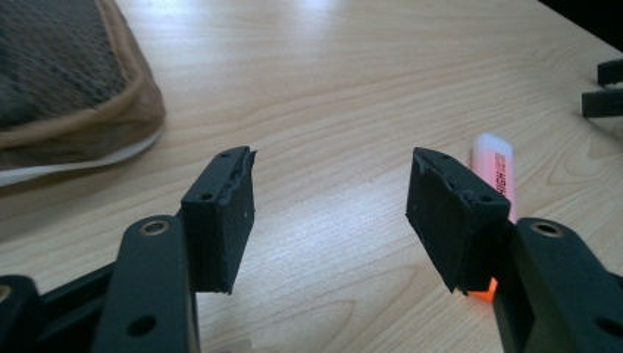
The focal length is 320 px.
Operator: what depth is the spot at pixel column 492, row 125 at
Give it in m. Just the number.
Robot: 0.255
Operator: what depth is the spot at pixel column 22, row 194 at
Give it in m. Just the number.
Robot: 0.138
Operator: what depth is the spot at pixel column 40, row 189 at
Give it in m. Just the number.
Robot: 0.142
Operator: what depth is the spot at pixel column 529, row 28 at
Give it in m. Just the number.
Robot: 0.413
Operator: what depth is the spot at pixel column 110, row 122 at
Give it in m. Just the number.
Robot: 0.131
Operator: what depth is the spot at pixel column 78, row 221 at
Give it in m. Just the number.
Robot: 0.137
